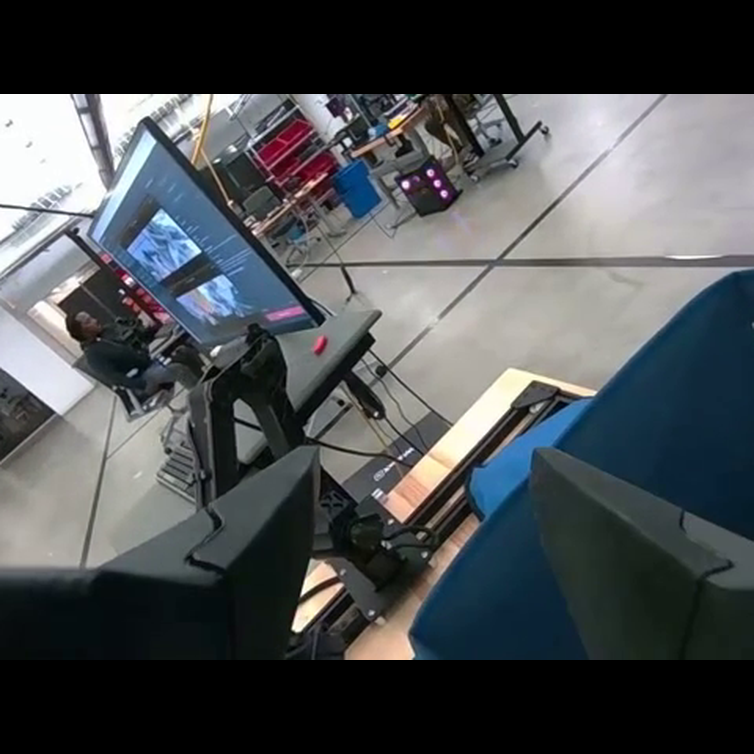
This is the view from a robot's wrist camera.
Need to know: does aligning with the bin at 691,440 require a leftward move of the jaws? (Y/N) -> N
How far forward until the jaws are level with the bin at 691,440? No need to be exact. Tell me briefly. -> 29 cm or so.
